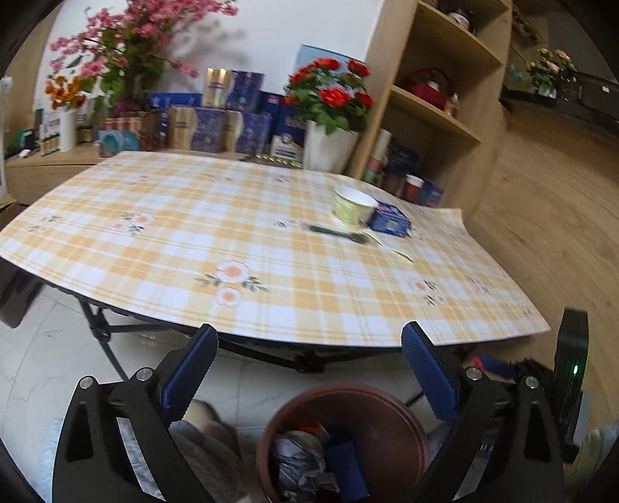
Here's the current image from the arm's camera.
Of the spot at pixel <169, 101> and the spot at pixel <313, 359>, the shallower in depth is the spot at pixel <313, 359>.
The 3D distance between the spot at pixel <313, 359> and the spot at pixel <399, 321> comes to 19.0 centimetres.
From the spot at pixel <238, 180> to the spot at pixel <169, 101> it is 67.3 centimetres.
